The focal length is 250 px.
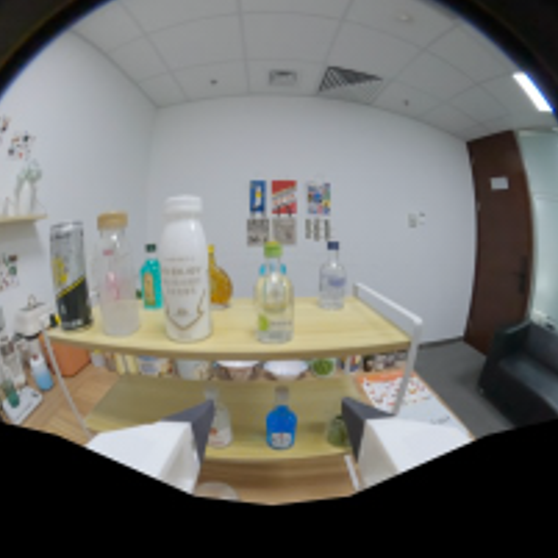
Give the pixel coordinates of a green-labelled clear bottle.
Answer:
(273, 295)

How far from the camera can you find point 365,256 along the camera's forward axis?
6.902ft

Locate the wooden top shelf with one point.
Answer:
(226,340)

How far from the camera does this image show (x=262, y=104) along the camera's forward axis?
1.790 m

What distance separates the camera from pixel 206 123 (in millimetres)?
1794

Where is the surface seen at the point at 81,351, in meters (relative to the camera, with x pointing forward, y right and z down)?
(0.628, -0.713, 0.255)

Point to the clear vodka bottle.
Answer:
(331,279)

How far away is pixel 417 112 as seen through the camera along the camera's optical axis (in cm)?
168.5

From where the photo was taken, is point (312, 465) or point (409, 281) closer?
point (312, 465)

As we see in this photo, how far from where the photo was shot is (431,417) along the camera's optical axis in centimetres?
43.9

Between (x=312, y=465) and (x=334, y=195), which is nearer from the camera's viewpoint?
(x=312, y=465)

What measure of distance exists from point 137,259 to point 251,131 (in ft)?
4.829

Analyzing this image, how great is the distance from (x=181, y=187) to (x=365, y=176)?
1.629 m

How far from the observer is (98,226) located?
0.214m

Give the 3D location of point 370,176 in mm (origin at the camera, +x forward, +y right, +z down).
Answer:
(1972, 841, -946)

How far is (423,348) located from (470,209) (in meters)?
1.749

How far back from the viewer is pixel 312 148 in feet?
6.233

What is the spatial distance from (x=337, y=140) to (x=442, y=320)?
87.86 inches

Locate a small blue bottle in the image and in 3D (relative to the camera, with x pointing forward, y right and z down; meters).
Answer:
(281,423), at (0.263, 0.005, 0.179)

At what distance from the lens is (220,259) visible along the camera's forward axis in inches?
79.74

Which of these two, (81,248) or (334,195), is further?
(334,195)

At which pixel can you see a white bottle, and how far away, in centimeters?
(184, 270), 22.0 centimeters
